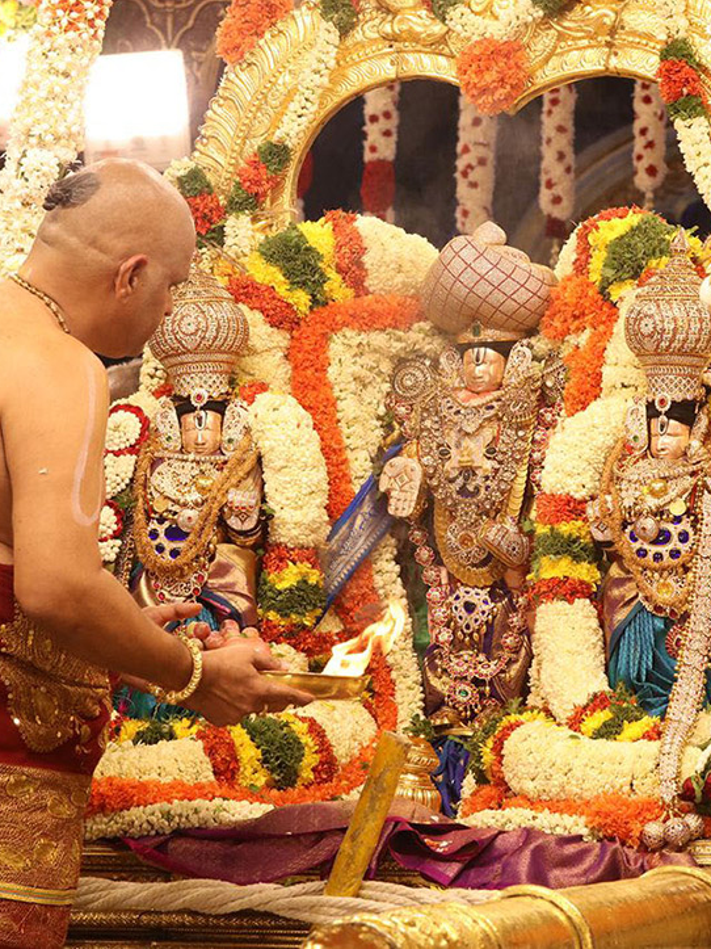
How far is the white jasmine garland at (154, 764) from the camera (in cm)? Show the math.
Endpoints: (98, 763), (212, 769)
Physical size ≈ 33.5 cm
Apparent size = √((212 − 98)² + (769 − 763)²) = 114 px
Focal length ≈ 1890 px
Depth = focal length × physical size ÷ apparent size = 1890 × 33.5 ÷ 114 = 555.4 cm
